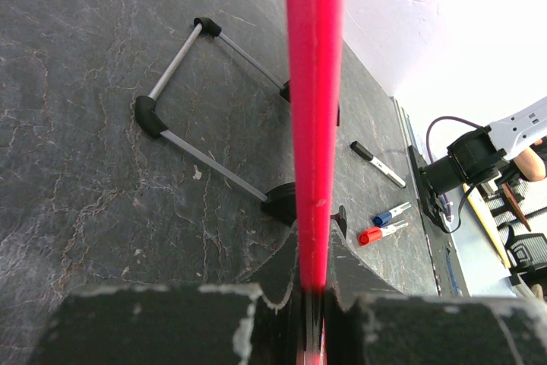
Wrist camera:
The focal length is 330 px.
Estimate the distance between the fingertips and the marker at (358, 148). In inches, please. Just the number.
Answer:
12.0
